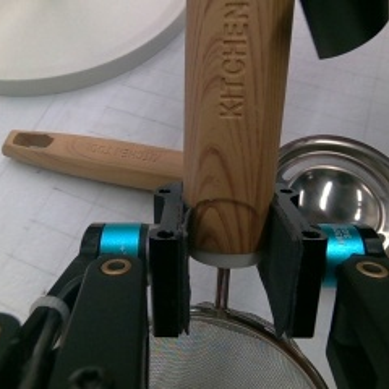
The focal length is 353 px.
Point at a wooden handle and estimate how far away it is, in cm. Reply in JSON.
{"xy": [88, 153], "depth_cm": 17.1}
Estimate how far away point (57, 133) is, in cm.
18.1
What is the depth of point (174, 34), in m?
0.232
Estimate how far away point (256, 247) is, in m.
0.086
